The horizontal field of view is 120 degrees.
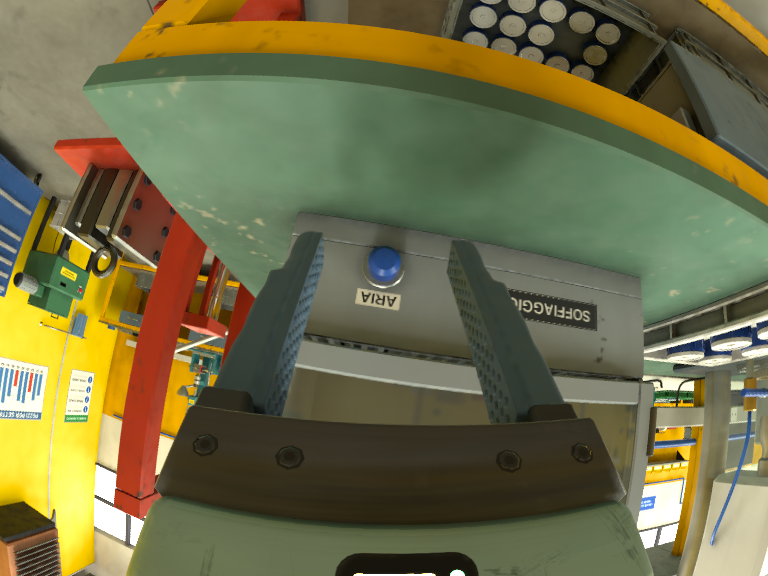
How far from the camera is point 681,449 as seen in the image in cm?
377.0

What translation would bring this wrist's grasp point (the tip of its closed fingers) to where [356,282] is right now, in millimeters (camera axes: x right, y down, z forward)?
(-20, 13, 87)

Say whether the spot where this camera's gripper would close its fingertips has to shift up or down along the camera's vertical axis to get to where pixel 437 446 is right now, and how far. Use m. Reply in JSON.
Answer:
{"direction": "down", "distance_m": 0.044}

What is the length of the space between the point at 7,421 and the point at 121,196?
3.36 metres

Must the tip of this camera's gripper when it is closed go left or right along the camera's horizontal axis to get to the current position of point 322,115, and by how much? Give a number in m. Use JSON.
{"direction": "left", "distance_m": 0.031}

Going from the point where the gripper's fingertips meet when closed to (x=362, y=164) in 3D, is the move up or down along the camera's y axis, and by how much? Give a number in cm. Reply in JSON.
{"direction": "up", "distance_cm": 5.4}

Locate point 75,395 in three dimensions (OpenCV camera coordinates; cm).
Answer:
(-340.0, 118.5, 292.8)

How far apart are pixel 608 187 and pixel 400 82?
128mm

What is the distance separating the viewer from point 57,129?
1371mm

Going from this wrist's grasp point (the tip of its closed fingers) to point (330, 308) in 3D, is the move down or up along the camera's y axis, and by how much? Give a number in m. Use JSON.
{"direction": "down", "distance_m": 0.030}

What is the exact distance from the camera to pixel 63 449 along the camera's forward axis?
2646 mm

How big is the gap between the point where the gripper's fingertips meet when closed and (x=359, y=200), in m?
0.09

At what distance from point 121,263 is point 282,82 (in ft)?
13.88

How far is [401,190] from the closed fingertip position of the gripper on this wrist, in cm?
7.1

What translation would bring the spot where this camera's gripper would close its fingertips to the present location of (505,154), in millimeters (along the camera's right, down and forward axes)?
(61, -52, 5)

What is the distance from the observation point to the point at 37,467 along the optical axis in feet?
7.20

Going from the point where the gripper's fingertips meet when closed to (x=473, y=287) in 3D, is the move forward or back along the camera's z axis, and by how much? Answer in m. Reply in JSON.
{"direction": "back", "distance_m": 0.040}

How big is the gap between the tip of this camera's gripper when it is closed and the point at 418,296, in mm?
93

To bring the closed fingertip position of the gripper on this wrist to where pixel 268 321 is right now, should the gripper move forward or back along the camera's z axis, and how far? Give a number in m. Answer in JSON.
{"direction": "back", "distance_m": 0.066}

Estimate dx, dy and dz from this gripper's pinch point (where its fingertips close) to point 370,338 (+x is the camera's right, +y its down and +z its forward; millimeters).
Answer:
(-10, 50, 76)
